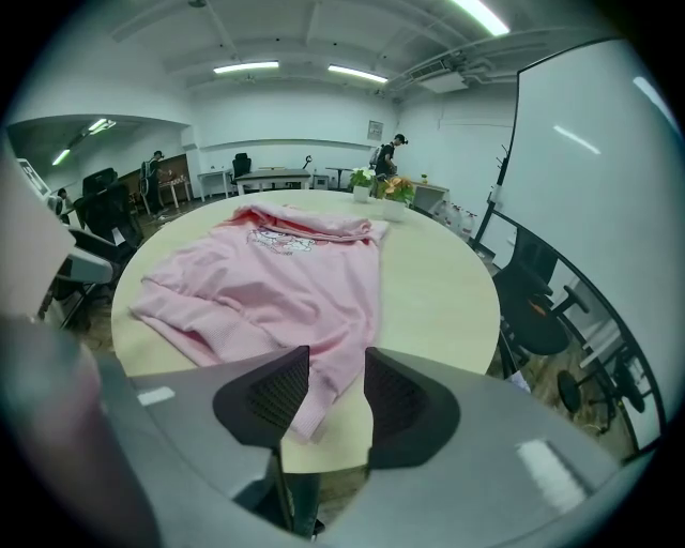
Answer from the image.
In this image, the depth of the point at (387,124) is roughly 371.7 cm.
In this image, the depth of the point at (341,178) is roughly 450.8 cm.
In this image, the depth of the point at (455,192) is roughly 258.8 cm.
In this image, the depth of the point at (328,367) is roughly 12.1 cm.
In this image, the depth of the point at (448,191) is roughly 273.0 cm.
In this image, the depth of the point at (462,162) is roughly 226.3 cm.
